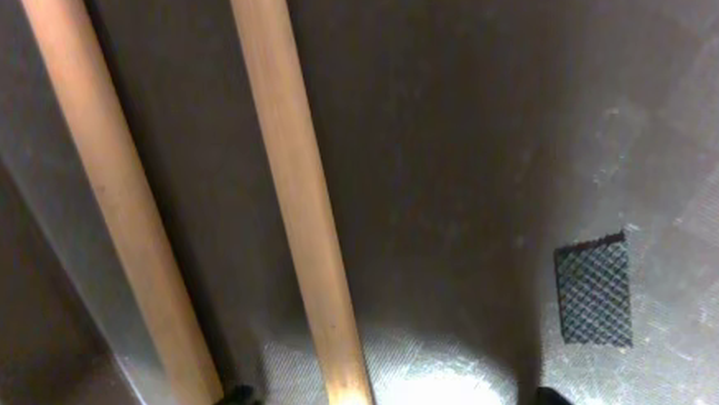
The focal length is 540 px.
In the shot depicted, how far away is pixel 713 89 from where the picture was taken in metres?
0.07

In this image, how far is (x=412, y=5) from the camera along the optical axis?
0.08 meters

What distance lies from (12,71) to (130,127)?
1.8 centimetres

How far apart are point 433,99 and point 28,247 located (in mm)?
70

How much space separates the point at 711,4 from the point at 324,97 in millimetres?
56

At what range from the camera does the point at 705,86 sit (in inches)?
2.97

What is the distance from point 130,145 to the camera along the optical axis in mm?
84

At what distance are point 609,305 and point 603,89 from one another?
0.04 meters

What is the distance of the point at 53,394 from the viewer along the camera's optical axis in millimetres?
93

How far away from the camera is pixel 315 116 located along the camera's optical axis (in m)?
0.08

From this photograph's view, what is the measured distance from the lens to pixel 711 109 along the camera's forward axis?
0.250 ft

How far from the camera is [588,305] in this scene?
0.285 feet

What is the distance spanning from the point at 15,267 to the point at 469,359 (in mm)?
78

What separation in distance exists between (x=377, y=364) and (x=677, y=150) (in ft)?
0.20

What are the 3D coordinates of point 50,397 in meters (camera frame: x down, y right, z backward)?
(0.034, -0.053, -0.093)

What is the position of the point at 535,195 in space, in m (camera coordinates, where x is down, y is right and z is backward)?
(-0.001, 0.027, -0.082)

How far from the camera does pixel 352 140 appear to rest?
0.08 metres

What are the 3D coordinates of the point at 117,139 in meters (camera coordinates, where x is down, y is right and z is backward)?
(-0.010, -0.037, -0.083)
